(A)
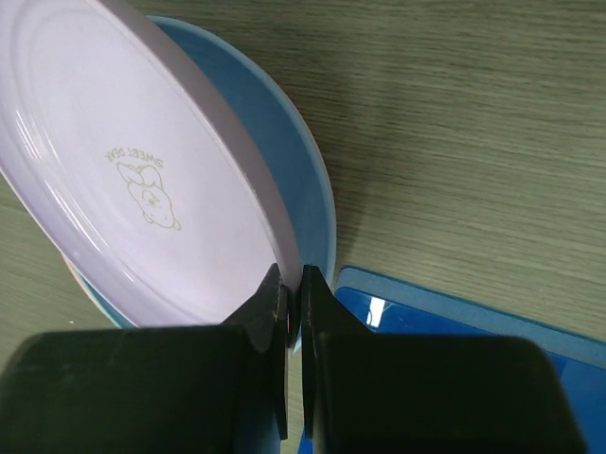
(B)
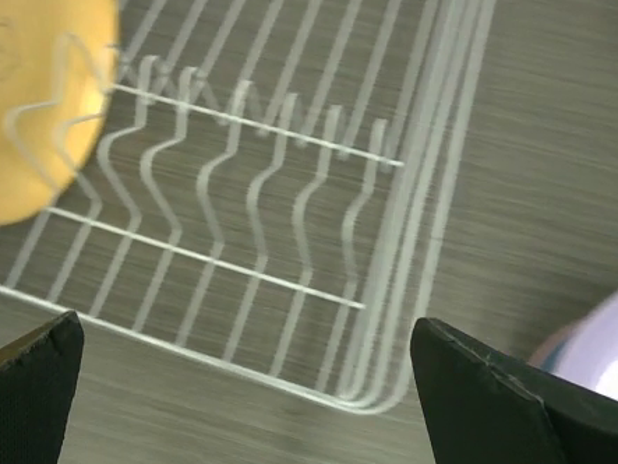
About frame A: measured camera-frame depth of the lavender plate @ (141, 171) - 0.16 metres
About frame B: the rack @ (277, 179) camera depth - 0.41 metres
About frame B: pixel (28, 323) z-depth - 0.35 metres
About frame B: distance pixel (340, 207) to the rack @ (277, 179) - 0.05 metres
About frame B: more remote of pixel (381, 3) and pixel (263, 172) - pixel (381, 3)
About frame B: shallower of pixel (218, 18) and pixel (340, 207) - pixel (340, 207)
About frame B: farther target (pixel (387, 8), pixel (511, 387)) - pixel (387, 8)
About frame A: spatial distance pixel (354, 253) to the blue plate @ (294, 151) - 0.08 metres
